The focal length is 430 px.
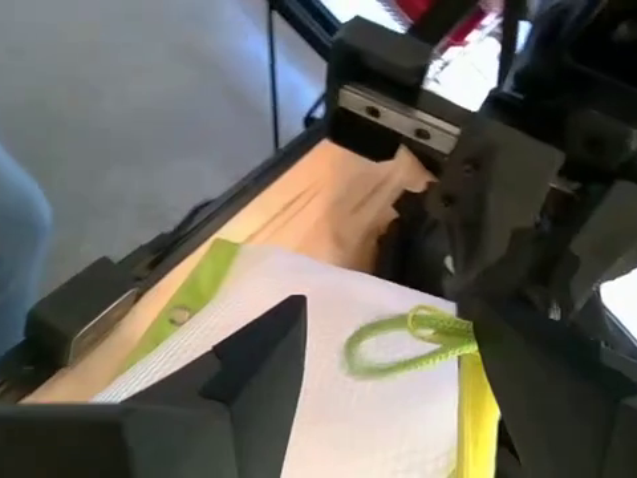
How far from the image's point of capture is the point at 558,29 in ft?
0.442

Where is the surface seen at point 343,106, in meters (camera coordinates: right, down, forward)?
(0.010, -0.053, 0.171)

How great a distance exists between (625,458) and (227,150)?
52.54 inches

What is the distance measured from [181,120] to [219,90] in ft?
0.694

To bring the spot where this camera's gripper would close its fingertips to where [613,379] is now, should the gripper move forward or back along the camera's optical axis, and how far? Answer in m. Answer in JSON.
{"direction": "back", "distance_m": 0.049}

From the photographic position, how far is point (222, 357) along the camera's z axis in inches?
2.77

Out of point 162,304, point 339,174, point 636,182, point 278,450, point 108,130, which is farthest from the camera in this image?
point 108,130

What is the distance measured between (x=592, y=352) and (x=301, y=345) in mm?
56

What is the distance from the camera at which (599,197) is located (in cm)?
13.1

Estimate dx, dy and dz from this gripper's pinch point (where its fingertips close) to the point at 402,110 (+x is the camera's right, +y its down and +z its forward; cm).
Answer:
(1.1, -6.6, 4.8)

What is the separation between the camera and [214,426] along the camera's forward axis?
0.169 ft

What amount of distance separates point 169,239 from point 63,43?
3.845 feet

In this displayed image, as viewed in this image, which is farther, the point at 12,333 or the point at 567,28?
the point at 12,333

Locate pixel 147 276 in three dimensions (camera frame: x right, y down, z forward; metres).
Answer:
(-0.115, 0.026, 0.301)

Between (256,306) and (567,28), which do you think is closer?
(567,28)

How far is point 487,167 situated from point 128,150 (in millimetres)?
1162

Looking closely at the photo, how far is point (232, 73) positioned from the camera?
1.488 m

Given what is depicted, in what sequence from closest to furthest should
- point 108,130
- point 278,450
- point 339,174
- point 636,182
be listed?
point 278,450 < point 636,182 < point 339,174 < point 108,130

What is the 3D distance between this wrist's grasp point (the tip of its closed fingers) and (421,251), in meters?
0.275

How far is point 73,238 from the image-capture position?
0.979m

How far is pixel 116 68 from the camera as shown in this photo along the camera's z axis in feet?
4.091

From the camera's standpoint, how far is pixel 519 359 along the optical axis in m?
0.079

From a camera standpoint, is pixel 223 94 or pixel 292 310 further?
pixel 223 94

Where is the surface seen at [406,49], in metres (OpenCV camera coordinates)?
(0.031, -0.066, 0.148)

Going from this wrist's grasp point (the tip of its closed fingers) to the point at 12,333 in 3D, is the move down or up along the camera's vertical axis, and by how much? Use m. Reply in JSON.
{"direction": "down", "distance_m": 0.093}

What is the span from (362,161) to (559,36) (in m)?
0.360

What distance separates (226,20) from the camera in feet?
5.264
